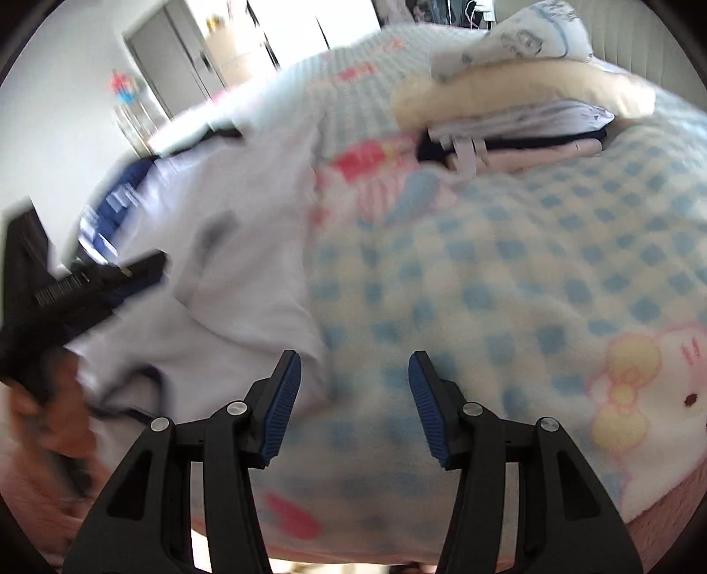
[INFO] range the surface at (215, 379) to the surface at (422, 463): 13.8 cm
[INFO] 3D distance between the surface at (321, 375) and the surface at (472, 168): 21.0 cm
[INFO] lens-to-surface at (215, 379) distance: 16.0 cm
